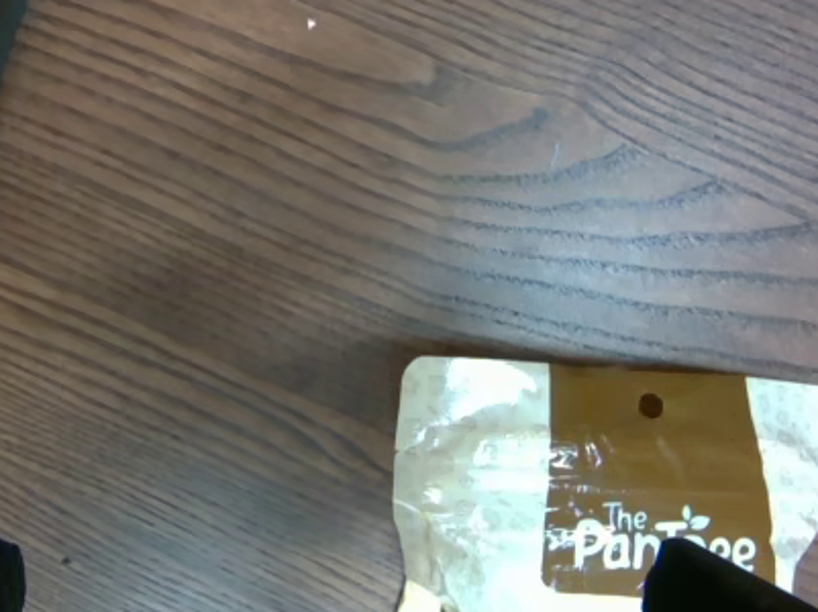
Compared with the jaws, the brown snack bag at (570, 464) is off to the right.
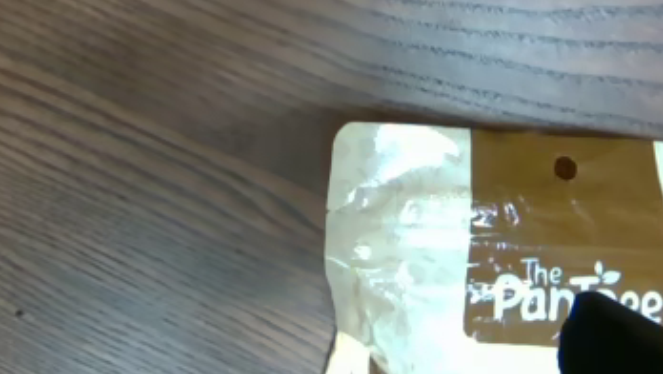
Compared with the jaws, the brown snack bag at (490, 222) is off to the right.
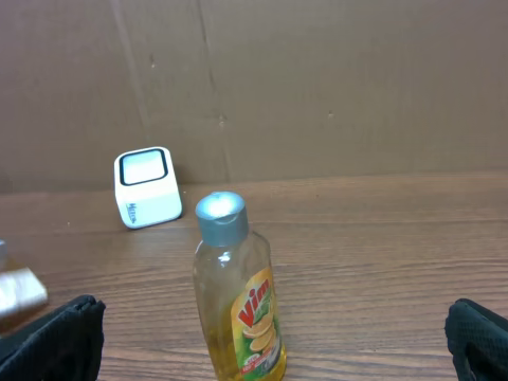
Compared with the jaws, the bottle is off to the left.
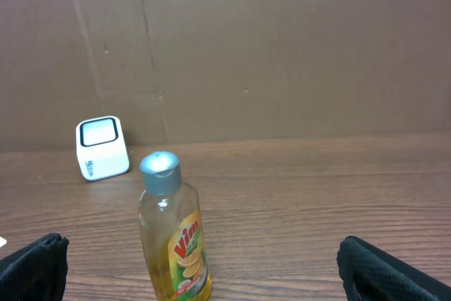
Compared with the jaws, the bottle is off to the left.
